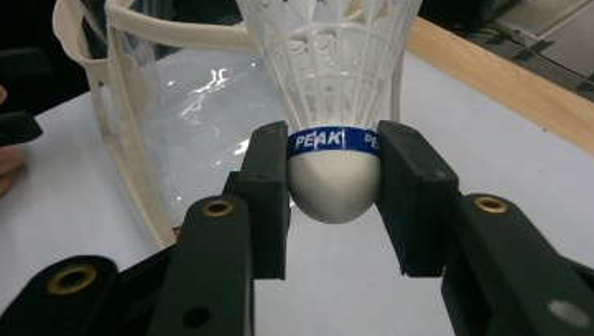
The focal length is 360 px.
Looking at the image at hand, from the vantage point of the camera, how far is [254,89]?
0.44 m

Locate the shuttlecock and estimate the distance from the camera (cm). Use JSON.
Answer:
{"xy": [333, 86], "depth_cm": 10.0}

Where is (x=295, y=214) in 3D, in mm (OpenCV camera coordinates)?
(-1, 43, 328)

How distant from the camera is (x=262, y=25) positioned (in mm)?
102

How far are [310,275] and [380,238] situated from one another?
6.9cm

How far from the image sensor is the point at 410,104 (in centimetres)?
39.7

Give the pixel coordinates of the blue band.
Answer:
[333,140]

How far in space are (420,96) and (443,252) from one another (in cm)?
35.4

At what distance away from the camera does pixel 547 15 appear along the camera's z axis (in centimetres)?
166.5

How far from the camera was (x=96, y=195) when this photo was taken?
14.25 inches

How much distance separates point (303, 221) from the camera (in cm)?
32.4

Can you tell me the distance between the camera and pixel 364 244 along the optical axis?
305 mm

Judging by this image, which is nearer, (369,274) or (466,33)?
(369,274)

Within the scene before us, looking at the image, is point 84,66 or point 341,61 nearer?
point 341,61

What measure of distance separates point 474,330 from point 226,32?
133 mm

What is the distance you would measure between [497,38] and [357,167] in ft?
6.06

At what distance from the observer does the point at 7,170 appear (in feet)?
1.17

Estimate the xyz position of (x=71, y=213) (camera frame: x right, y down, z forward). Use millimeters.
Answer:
(-217, 44, 351)

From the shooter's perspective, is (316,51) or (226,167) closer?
(316,51)
